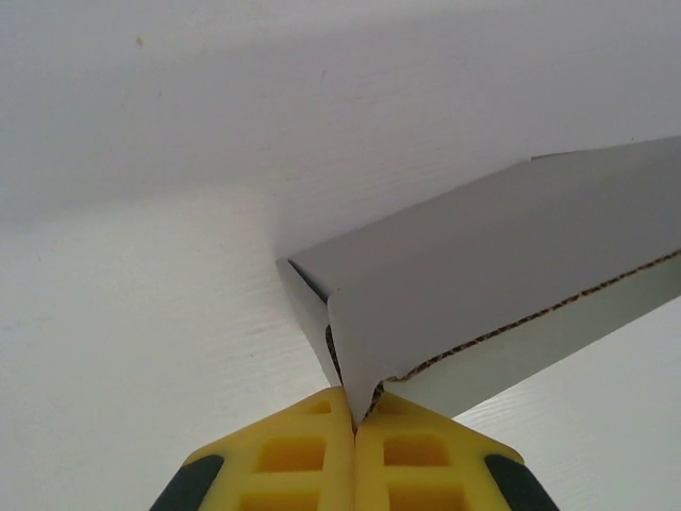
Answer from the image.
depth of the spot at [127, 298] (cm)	19.2
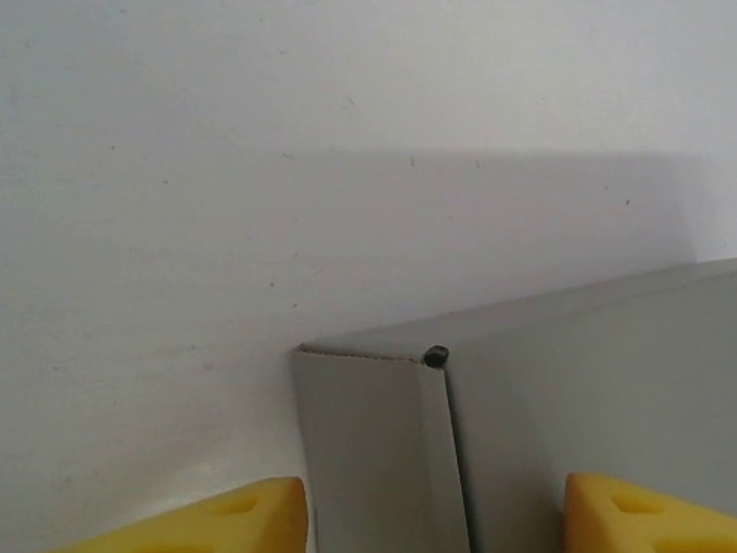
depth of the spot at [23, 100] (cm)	9.4
